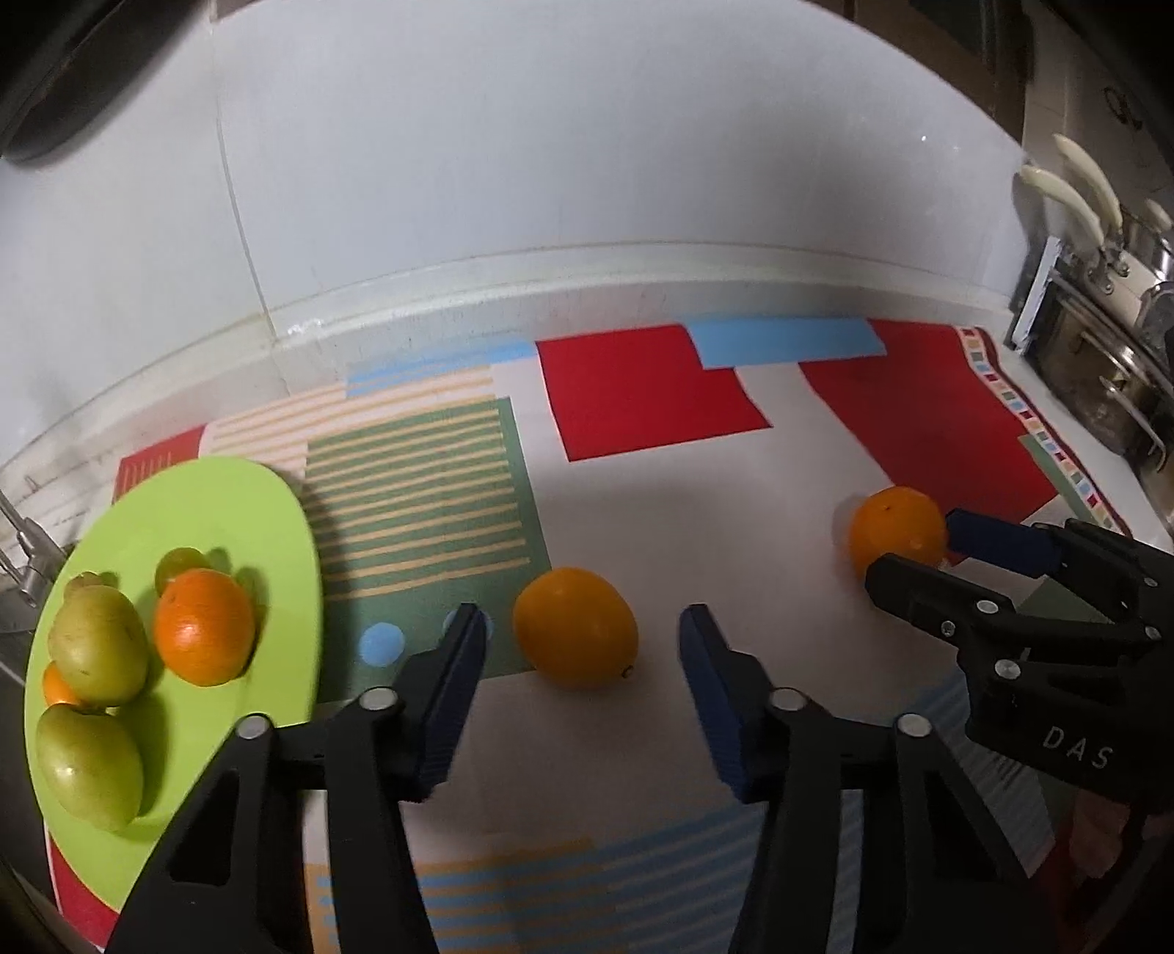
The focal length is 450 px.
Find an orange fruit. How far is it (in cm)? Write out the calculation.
Pixel: (577, 634)
Edge pixels: (540, 576), (610, 681)
Span in the image = sqrt((610 - 540)^2 + (681 - 576)^2) = 126 px
True span ≈ 3.5 cm
Depth = focal length * true span / span in the image = 450 * 3.5 / 126 = 12.5 cm
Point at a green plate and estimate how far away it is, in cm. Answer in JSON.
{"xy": [230, 508], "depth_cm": 15.6}
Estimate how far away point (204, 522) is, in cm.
15.5
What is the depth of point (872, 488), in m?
0.18
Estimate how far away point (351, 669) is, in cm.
13.0
